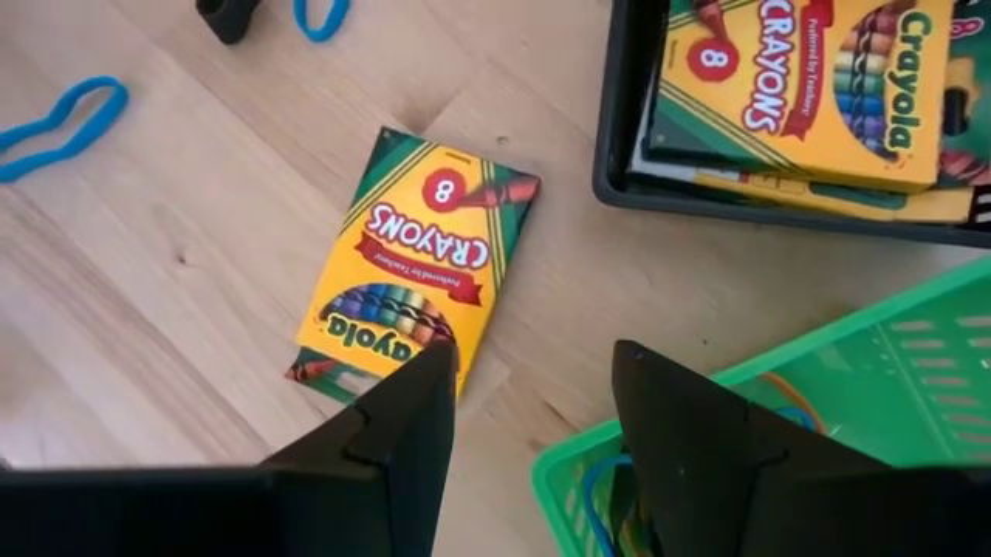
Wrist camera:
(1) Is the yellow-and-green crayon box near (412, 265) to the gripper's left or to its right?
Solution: left
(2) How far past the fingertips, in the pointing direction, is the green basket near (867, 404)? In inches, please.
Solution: 2.5 in forward.
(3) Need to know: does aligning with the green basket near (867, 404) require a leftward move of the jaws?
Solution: no
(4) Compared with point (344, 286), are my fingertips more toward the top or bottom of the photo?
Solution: The fingertips are closer to the bottom edge than point (344, 286).
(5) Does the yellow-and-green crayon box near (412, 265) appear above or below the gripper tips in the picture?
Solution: The yellow-and-green crayon box near (412, 265) appears above the gripper tips in the picture.
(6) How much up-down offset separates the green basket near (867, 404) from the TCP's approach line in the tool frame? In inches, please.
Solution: 2.2 in down in the wrist view.
